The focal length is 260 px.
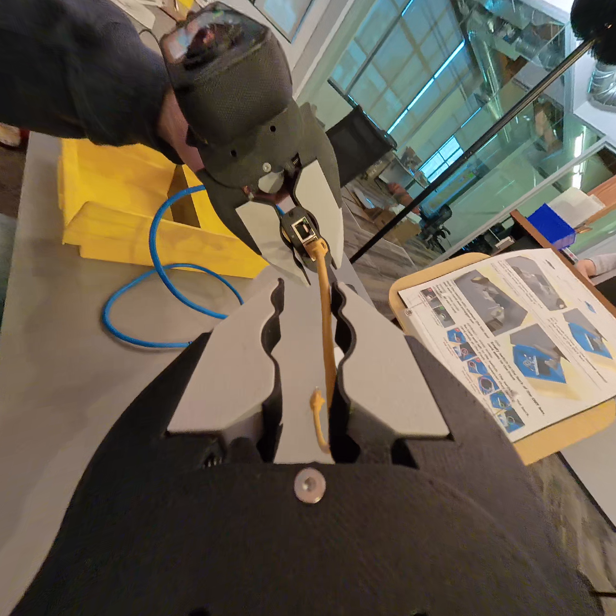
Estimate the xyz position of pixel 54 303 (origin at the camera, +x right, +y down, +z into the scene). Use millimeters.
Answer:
(-283, -5, 289)

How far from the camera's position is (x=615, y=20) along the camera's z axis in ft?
3.786

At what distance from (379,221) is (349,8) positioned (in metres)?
3.110

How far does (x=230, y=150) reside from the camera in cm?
17.0

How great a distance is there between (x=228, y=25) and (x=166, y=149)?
0.172 metres

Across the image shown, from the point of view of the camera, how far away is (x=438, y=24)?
4601 millimetres

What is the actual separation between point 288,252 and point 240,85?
0.422ft

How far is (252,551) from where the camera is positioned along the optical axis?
4.2 centimetres

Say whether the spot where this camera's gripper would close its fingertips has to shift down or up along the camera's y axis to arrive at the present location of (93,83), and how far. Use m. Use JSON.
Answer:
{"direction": "up", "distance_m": 0.151}

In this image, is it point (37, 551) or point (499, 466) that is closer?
point (499, 466)

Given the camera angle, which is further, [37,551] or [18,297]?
[18,297]

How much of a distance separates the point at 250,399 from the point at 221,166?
164 mm

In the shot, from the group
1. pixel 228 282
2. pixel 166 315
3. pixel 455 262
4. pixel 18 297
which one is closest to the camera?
pixel 18 297

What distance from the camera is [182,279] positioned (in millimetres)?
415

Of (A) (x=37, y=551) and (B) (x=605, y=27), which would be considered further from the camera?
(B) (x=605, y=27)

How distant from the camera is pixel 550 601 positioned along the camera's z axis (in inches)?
1.49

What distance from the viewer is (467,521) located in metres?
0.045

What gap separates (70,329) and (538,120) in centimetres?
595.0

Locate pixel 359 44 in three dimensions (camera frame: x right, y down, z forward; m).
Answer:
(0.892, -4.565, 4.476)

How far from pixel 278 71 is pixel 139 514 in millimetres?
134

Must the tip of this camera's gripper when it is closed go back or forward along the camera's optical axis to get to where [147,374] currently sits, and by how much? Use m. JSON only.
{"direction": "forward", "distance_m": 0.155}

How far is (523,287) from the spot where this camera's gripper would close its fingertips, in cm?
52.3

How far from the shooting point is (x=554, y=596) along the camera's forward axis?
3.9 centimetres

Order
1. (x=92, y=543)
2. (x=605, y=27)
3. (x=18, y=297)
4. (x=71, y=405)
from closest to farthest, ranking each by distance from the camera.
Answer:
(x=92, y=543) < (x=71, y=405) < (x=18, y=297) < (x=605, y=27)

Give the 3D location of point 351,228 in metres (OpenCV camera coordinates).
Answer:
(0.567, -1.028, 3.347)

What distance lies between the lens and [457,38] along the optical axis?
4.840 metres

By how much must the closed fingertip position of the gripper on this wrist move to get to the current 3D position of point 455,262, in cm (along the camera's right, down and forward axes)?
(29.4, -7.6, 36.5)
